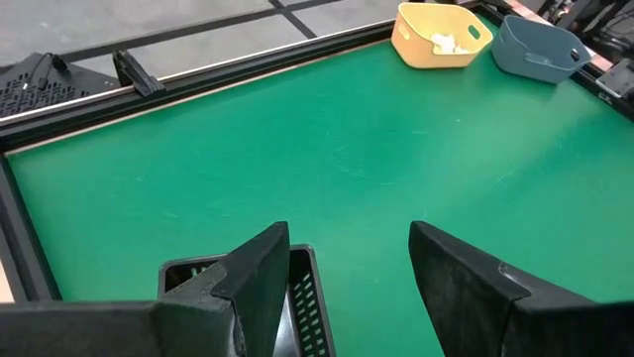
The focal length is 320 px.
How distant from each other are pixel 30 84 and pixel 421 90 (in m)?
0.793

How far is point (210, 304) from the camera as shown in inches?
2.20

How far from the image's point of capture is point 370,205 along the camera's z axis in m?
0.367

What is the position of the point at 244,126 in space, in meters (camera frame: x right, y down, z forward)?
(-0.092, -0.066, 0.389)

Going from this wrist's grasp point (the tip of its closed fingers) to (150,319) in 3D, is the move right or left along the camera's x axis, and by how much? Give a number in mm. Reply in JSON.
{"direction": "left", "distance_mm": 29}

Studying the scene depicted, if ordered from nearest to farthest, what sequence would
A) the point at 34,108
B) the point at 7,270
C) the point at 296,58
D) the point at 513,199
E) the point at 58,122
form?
1. the point at 7,270
2. the point at 58,122
3. the point at 513,199
4. the point at 296,58
5. the point at 34,108

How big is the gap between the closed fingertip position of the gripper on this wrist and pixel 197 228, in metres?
0.238

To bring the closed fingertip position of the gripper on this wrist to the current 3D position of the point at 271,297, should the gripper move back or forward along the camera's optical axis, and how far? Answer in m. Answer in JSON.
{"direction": "back", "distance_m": 0.028}

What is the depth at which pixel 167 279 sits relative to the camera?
231 mm

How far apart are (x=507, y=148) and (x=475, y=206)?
5.60 inches

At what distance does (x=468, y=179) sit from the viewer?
424mm

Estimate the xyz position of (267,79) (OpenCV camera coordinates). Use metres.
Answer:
(-0.072, -0.140, 0.442)

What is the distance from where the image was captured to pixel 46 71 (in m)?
0.690

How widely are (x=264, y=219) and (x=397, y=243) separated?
14.4 cm

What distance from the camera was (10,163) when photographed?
30.1 centimetres

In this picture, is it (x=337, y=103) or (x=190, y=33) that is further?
(x=190, y=33)

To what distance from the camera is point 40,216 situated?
0.282 metres

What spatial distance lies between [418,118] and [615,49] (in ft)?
10.799

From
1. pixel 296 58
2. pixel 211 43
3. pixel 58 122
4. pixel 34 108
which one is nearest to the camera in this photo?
pixel 58 122

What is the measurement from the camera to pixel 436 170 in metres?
0.420

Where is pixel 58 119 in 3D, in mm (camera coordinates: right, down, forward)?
(-261, -62, 317)

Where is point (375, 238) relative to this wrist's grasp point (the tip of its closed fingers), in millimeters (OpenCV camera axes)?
(50, 42, 236)

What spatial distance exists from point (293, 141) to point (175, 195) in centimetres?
14.8

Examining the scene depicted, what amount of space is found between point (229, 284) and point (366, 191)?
0.320m

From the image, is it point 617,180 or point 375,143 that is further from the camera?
point 617,180

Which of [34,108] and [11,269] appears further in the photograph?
[34,108]

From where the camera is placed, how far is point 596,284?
0.374 m
